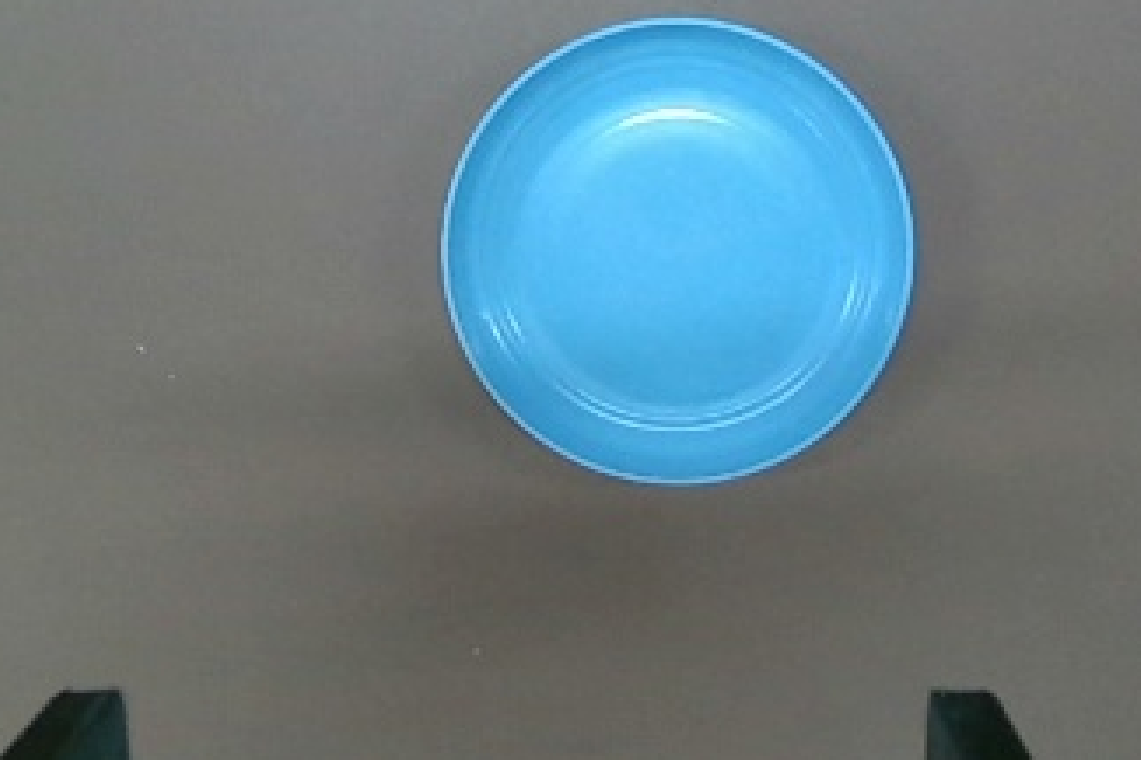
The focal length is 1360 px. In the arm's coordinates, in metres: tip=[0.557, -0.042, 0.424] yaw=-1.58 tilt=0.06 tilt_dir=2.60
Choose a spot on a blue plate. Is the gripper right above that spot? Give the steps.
Blue plate: at (680, 250)
Where the gripper would land: (622, 217)
Gap right in the picture ≈ 0.025 m
Gap up in the picture ≈ -0.015 m
Picture right, in the arm's axes = (cos(yaw), sin(yaw)) = (cos(-1.58), sin(-1.58)) = (-0.009, -1.000)
Picture up, in the arm's axes = (-sin(yaw), cos(yaw)) = (1.000, -0.009)
Move = gap right × picture right + gap up × picture up = 0.025 × (-0.009, -1.000) + (-0.015) × (1.000, -0.009) = (-0.015, -0.025) m
Target = tip + move = (0.557, -0.042) + (-0.015, -0.025) = (0.542, -0.067) m
Distance to move = √((-0.015)² + (-0.025)²) = 0.029 m
Lined up (within 0.02 m)? 0.029 ≥ 0.02, so no
